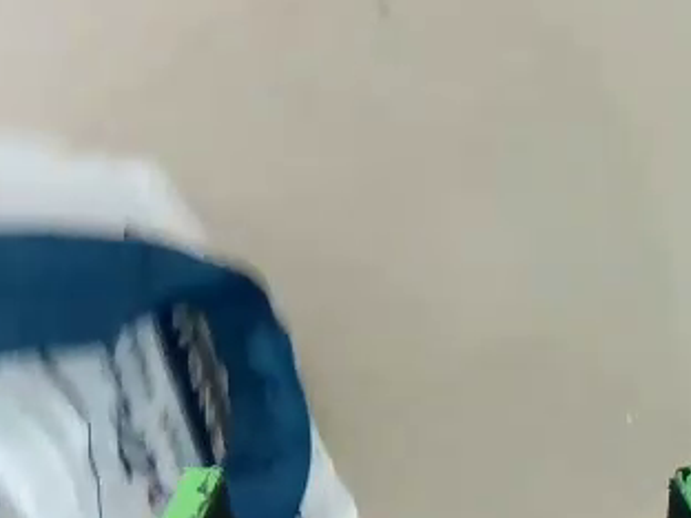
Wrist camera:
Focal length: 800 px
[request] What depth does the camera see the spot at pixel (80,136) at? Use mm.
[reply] ~466mm
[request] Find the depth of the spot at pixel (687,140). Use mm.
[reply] ~486mm
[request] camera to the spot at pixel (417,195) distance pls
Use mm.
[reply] ~479mm
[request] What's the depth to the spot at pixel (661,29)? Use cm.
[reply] ~48.4cm
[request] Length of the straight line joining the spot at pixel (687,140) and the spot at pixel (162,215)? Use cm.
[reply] ~33.7cm
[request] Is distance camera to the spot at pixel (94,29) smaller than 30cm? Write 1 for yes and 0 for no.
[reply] 0
